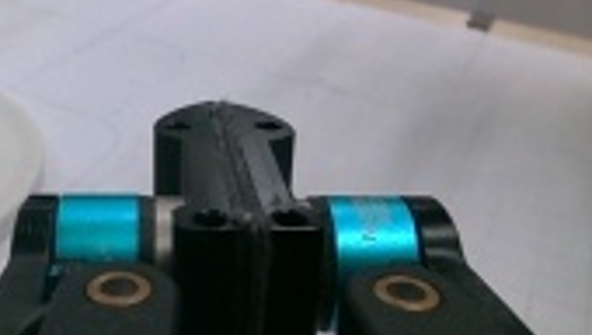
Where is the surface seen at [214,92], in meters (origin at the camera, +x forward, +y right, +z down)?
(0.511, -0.057, -0.051)

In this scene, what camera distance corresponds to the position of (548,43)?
70.3 cm

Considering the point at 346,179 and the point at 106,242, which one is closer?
the point at 106,242

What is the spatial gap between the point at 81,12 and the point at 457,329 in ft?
1.928

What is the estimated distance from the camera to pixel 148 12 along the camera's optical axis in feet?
2.054

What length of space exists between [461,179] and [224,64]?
189 millimetres

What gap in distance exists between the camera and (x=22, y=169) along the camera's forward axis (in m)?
0.375

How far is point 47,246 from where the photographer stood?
77 millimetres

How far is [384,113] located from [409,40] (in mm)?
145

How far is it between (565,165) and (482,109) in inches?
2.90

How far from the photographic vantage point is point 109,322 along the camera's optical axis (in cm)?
6.3

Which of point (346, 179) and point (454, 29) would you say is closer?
point (346, 179)

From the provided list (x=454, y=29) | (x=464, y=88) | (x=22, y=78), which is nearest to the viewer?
(x=22, y=78)

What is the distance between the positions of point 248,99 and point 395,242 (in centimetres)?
42.7

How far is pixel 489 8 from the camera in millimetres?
2811

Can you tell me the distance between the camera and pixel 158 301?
0.216 ft

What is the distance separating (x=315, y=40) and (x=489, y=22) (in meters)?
0.213

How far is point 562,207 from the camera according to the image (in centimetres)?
45.2

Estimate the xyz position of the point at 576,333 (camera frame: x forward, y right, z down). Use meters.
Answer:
(0.360, 0.117, 0.071)

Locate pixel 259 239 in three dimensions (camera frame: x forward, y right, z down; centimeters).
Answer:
(7.9, -0.4, 0.7)

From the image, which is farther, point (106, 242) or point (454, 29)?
point (454, 29)

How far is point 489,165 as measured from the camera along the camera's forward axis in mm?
480

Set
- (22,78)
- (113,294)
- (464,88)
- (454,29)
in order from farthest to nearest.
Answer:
1. (454,29)
2. (464,88)
3. (22,78)
4. (113,294)
